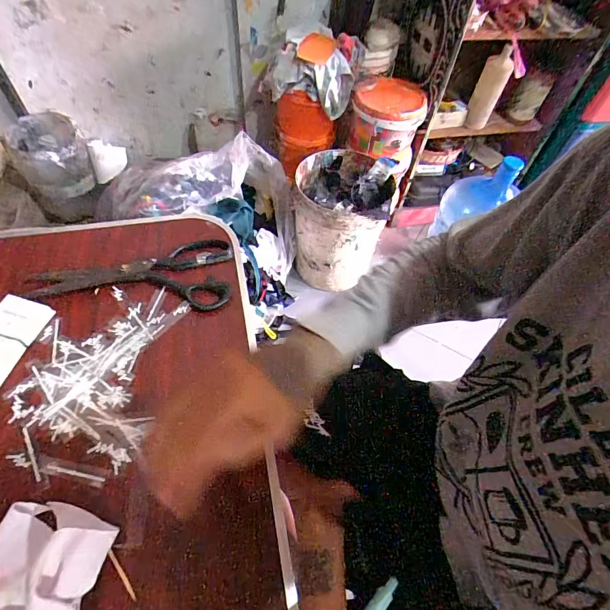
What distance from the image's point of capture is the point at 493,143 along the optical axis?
49.70 inches

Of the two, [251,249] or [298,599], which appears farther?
[251,249]

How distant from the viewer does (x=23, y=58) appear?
107.2 cm

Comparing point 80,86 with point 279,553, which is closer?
point 279,553

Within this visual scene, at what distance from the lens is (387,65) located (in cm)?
110.0

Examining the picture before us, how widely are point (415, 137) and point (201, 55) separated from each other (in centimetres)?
70.2

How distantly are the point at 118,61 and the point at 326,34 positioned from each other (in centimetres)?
63.1

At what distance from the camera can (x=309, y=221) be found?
1.048 meters

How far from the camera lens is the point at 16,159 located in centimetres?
109.8

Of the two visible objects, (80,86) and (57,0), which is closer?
(57,0)

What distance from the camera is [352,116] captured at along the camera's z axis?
3.670ft

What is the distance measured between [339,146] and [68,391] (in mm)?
1047

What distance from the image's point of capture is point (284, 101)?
41.78 inches

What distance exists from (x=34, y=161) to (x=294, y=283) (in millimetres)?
869

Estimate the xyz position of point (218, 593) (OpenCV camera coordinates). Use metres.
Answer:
(-0.070, 0.234, 0.304)

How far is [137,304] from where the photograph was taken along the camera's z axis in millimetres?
452

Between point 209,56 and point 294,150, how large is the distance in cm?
37.9

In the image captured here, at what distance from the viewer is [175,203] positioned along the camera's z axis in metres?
1.009

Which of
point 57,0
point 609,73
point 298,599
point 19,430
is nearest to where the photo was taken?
point 298,599

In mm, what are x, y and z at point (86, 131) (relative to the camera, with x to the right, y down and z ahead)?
(-753, -597, 1293)

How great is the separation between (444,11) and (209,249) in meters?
1.059

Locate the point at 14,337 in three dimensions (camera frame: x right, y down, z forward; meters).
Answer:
(-0.314, 0.035, 0.405)

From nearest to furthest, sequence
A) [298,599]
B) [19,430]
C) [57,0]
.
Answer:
[298,599], [19,430], [57,0]
